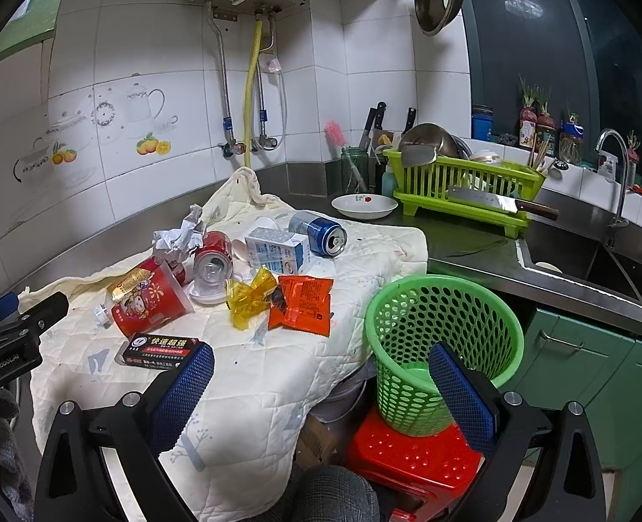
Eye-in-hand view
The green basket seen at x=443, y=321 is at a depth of 507mm.
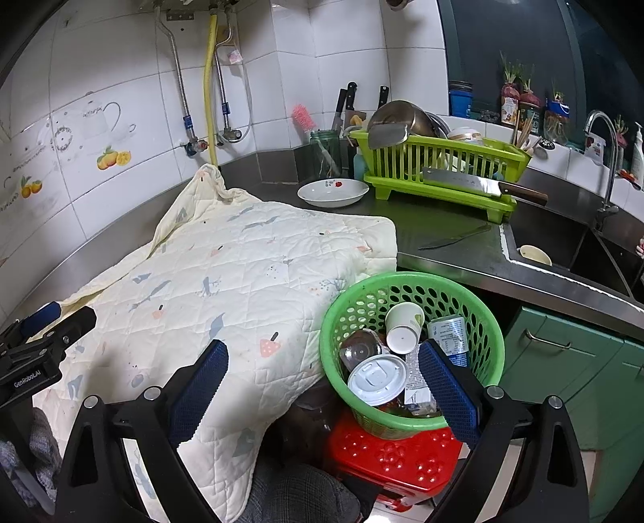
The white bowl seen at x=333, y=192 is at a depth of 664mm.
